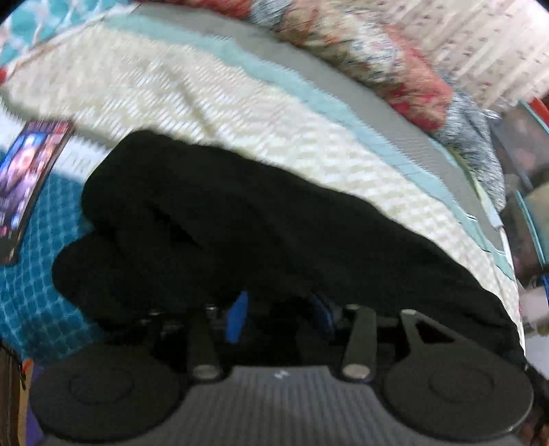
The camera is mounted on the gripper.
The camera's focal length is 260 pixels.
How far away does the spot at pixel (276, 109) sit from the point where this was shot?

33.4 centimeters

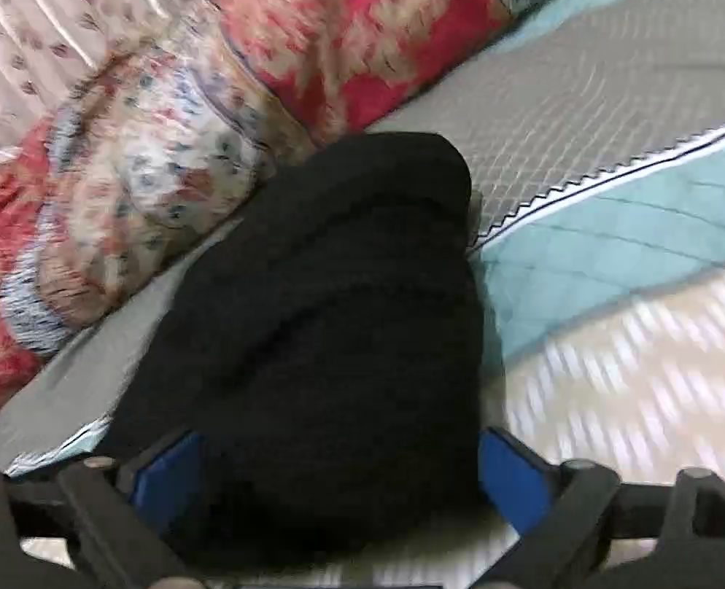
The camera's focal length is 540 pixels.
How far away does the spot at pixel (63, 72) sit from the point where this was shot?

103.2 centimeters

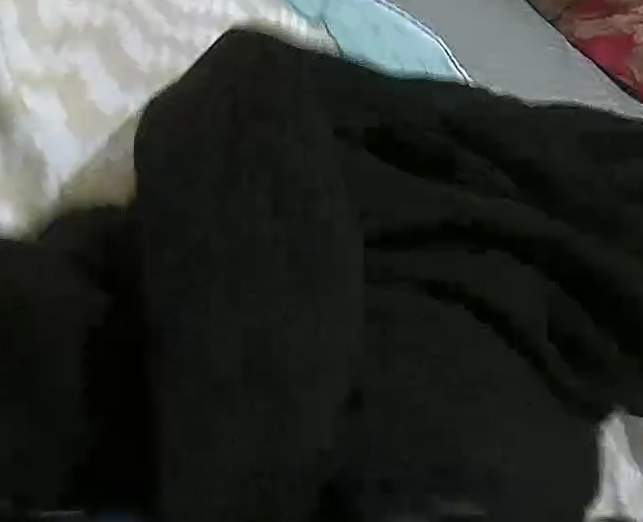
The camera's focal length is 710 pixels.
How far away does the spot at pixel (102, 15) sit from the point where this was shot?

27.7 centimeters

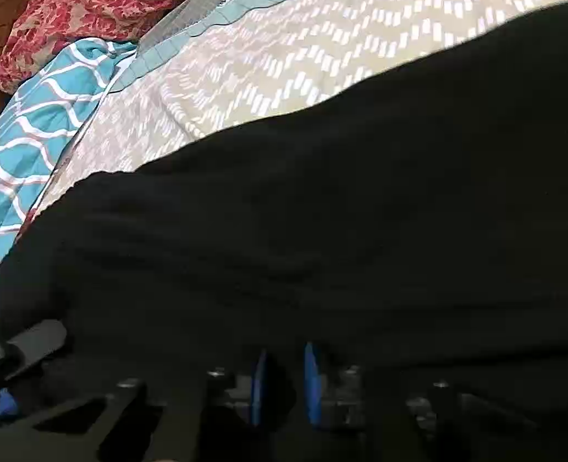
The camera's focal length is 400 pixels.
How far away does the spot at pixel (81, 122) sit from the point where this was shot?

61.0 centimeters

